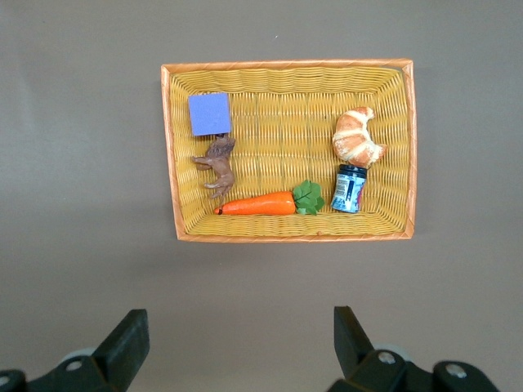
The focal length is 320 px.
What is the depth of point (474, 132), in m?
0.55
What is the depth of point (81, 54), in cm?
55.1
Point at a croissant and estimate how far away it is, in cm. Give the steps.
Position in the image: (353, 144)
Opposite edges: (346, 111), (366, 167)
Apparent size = √((366 − 346)² + (167 − 111)²) = 59 px
True size ≈ 9.8 cm
Distance from the camera = focal length × true size / apparent size = 320 × 9.8 / 59 = 53.2 cm
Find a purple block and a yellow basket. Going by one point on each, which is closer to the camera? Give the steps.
Purple block: pixel (209, 108), depth ≈ 48.7 cm
Yellow basket: pixel (288, 104), depth ≈ 54.7 cm
Depths: 48.7 < 54.7
Closer: purple block
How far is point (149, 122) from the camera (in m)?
0.56
